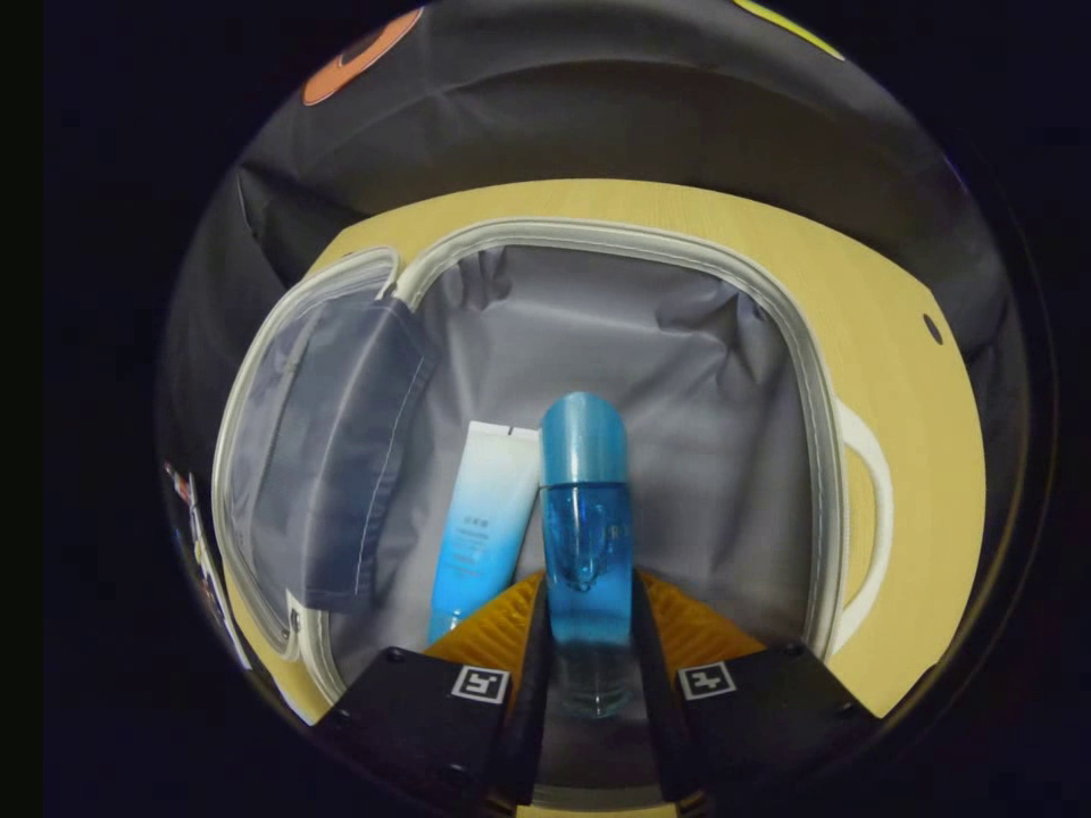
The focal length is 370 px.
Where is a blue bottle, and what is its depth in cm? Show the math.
Location: (585, 511)
Edges: (546, 558), (632, 552)
Size in the image = √((632 − 546)² + (558 − 552)²) = 86 px
Actual size ≈ 3.0 cm
Distance = focal length × actual size ÷ size in the image = 370 × 3.0 ÷ 86 = 12.9 cm
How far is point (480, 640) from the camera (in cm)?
9.6
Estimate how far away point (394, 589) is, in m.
0.175
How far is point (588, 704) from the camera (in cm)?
11.4
